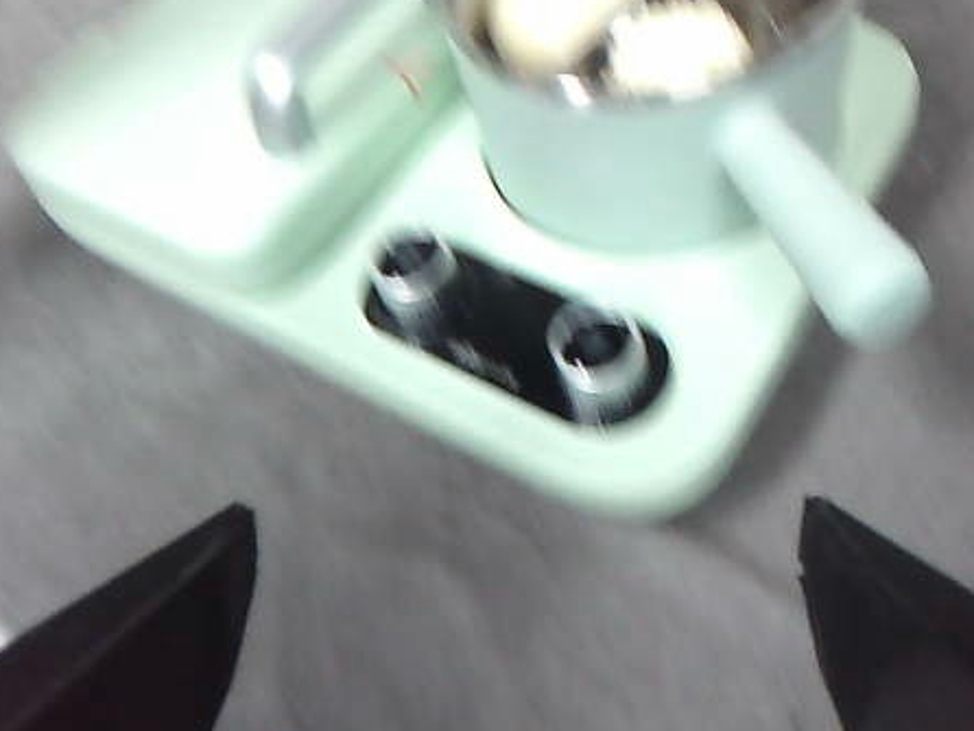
<question>Should the TCP slide left or right to align with the steamer near (638, 151)?</question>
<answer>Right.</answer>
<question>Tell me how far into the scene the steamer near (638, 151) sits, measured from the camera. [inches]</question>
<answer>13.5 inches.</answer>
